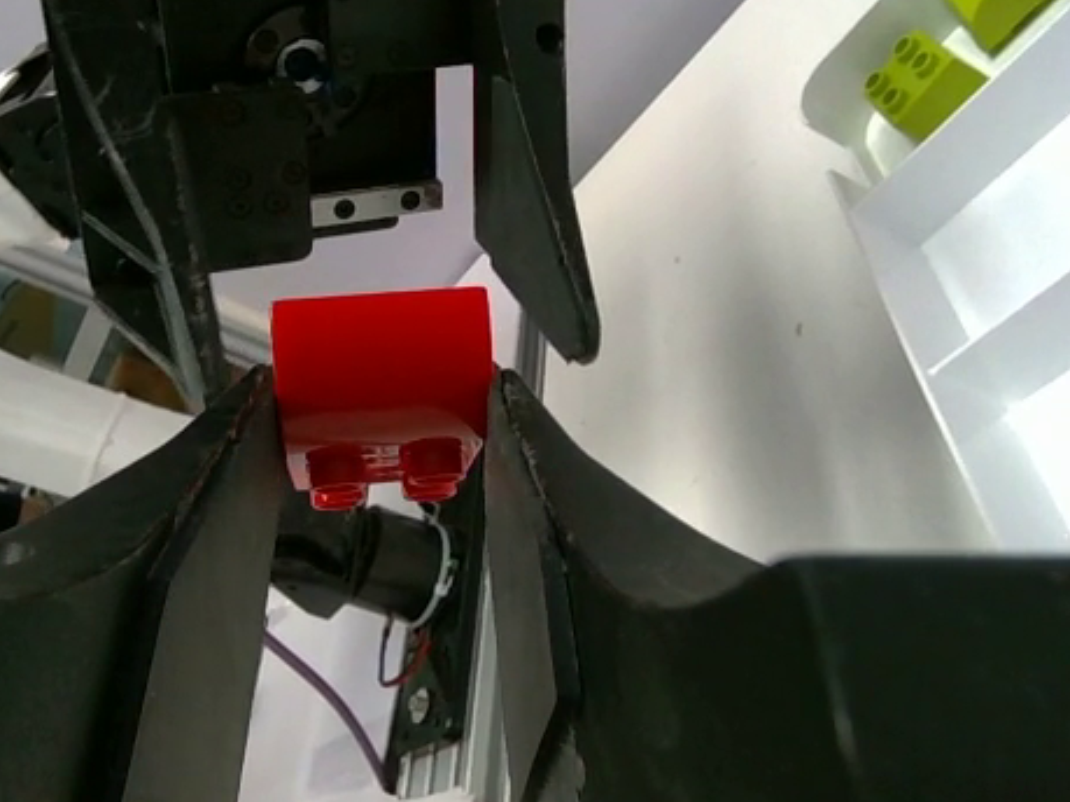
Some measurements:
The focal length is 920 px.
Q1. In the wrist camera image, does the yellow-green brick at x=921, y=85 need to be moved right or left to be at the small red plastic lego brick at x=383, y=376?
A1. left

Q2. In camera depth, does carrying the small red plastic lego brick at x=383, y=376 to the yellow-green brick at x=921, y=85 take it farther from the lens or closer to the lens?
A2. farther

Q3. Hey, quick question: would the small red plastic lego brick at x=383, y=376 be narrow enough for the gripper if the fingers open to 0.01 metres?
A3. no

Q4. Does the small red plastic lego brick at x=383, y=376 need to move down or up in the image so that it reaches the yellow-green brick at x=921, y=85?
A4. up

